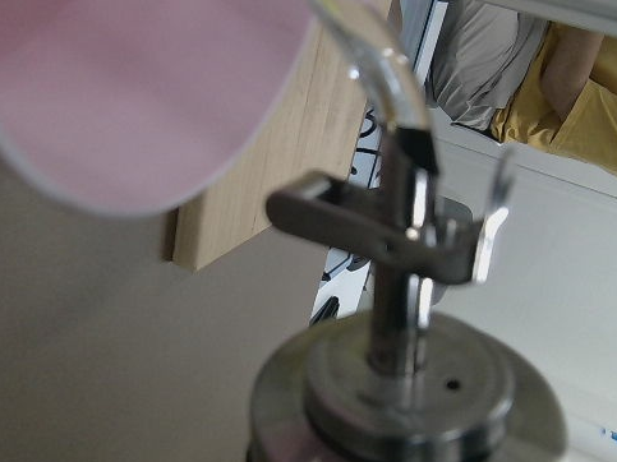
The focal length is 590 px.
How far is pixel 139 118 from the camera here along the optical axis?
0.339 ft

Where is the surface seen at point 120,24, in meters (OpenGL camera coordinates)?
(-0.036, 0.040, -0.117)

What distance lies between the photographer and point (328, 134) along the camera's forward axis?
1.486 ft

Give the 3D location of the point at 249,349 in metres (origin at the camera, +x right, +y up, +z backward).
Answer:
(-0.052, -0.104, -0.519)

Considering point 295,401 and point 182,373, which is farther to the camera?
point 182,373

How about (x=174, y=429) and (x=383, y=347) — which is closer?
(x=383, y=347)

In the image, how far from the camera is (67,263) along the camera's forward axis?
26.2 cm

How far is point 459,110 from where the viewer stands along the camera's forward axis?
1.46m

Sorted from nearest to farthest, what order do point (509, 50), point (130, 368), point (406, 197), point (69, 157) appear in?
point (69, 157) < point (406, 197) < point (130, 368) < point (509, 50)

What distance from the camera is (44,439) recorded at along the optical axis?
0.964 ft

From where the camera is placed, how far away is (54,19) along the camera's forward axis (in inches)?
4.71

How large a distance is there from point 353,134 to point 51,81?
1.362 ft

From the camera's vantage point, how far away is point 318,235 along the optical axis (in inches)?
6.72

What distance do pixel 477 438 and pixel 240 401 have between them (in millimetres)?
418

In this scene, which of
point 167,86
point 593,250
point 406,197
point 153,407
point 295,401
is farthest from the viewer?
point 593,250

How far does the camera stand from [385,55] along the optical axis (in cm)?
15.0

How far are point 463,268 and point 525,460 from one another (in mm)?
58

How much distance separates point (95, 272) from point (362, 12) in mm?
193

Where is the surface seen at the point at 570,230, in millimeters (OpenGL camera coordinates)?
(1058, 3, -2360)

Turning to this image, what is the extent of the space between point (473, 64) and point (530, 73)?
0.15 meters

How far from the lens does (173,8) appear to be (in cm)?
11.6

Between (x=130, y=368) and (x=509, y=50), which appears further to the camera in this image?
(x=509, y=50)
